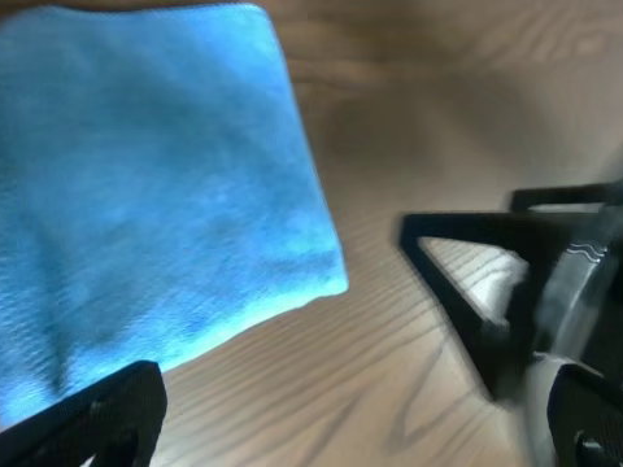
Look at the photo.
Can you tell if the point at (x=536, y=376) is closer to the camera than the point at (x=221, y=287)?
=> Yep
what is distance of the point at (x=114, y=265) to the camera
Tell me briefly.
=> 0.168 meters from the camera.
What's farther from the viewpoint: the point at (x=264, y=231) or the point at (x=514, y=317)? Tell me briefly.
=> The point at (x=264, y=231) is more distant.
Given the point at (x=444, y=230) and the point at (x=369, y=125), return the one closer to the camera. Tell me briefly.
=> The point at (x=444, y=230) is nearer.
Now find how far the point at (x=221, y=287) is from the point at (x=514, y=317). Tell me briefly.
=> Somewhere around 0.116 meters.
